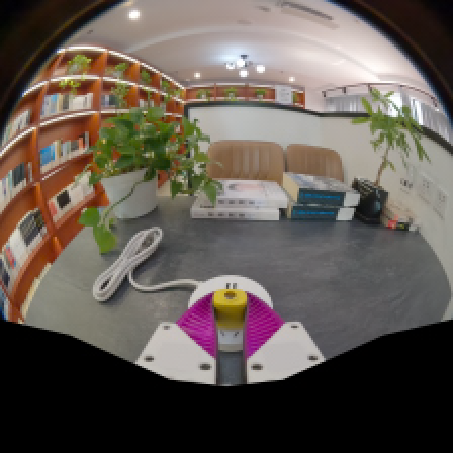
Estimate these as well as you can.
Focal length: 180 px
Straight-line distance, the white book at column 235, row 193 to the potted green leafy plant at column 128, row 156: 270 millimeters.
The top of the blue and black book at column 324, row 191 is 87 millimeters above the table.
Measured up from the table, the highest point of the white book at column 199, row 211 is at 25 millimeters.
